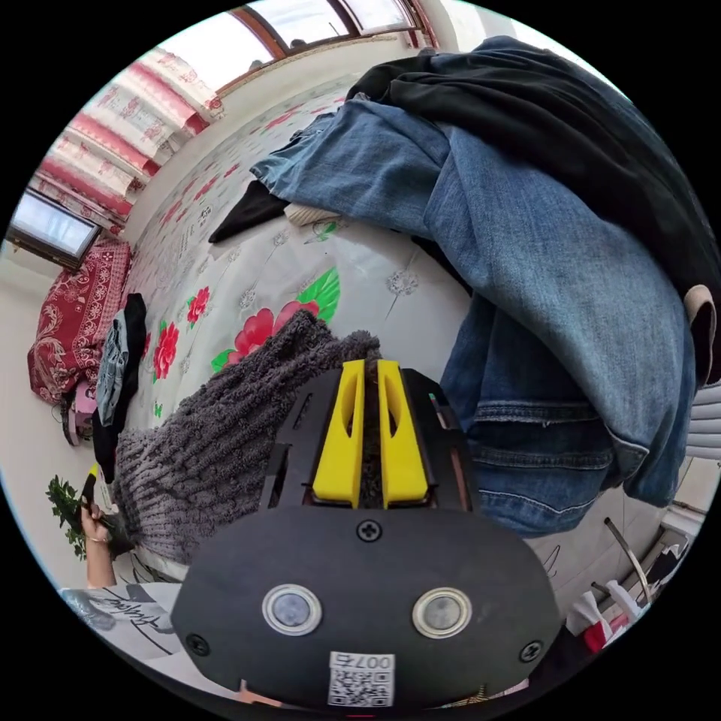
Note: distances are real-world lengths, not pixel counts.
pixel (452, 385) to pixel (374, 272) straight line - 6.9 inches.
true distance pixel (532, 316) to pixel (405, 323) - 5.7 inches.
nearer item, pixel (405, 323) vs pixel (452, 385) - Pixel (452, 385).
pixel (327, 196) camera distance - 10.1 inches.
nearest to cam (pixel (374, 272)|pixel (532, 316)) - Pixel (532, 316).
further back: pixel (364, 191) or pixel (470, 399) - Pixel (364, 191).
